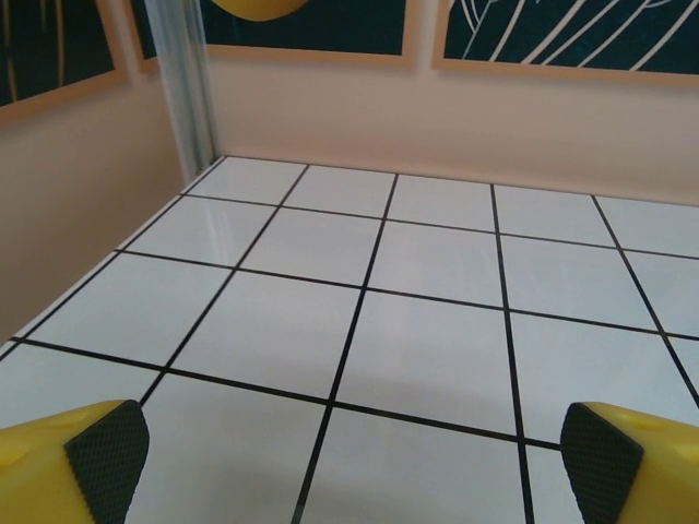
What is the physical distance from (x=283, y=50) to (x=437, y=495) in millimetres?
437

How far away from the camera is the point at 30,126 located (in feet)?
1.039

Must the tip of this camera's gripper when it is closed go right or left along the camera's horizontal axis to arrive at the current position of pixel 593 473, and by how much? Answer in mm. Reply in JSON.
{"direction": "right", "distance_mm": 46}

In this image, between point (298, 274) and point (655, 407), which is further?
point (298, 274)

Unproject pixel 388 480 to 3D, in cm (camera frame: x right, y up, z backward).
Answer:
(1.9, -10.2, -20.2)

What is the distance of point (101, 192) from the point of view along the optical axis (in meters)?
0.378

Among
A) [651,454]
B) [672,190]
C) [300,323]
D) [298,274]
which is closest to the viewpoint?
[651,454]

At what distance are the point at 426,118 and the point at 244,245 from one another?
9.65 inches

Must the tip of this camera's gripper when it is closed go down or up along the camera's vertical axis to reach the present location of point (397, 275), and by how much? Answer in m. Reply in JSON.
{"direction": "up", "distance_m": 0.026}

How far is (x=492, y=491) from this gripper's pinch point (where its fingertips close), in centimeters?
14.2

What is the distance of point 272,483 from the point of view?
0.656ft

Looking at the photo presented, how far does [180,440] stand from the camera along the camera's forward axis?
21.7cm

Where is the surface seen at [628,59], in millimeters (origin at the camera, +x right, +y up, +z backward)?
(260, 190, -395)

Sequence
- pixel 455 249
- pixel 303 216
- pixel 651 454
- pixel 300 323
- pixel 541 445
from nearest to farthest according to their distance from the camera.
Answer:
pixel 651 454 < pixel 541 445 < pixel 300 323 < pixel 455 249 < pixel 303 216

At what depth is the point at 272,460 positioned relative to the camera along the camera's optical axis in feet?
0.685

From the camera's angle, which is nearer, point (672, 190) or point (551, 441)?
point (551, 441)

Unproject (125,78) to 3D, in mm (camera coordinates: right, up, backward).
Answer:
(-211, 177, -405)

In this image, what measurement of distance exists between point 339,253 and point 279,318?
8.6 cm

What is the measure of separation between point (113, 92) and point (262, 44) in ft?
0.526

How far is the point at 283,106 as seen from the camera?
490 millimetres

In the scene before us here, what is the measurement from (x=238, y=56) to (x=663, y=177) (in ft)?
1.537

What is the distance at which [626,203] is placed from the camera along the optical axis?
424 millimetres

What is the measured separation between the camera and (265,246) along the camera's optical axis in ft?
1.177

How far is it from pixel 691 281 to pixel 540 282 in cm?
11.7

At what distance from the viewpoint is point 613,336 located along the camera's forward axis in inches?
10.96

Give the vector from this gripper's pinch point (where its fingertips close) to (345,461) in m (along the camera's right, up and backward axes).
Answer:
(-0.002, -0.062, -0.116)
